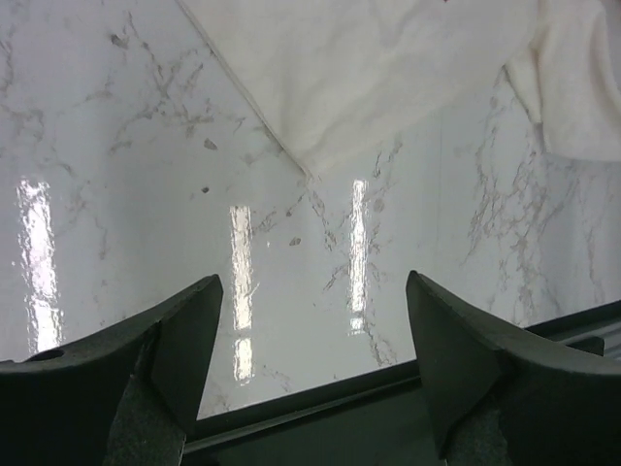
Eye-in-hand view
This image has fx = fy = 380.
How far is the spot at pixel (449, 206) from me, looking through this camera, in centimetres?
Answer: 40.9
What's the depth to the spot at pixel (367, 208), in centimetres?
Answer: 35.7
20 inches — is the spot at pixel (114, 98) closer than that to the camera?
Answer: yes
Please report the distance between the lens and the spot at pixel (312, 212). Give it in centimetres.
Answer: 33.0
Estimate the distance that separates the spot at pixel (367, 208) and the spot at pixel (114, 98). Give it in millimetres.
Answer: 221
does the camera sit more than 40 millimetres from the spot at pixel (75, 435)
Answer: yes
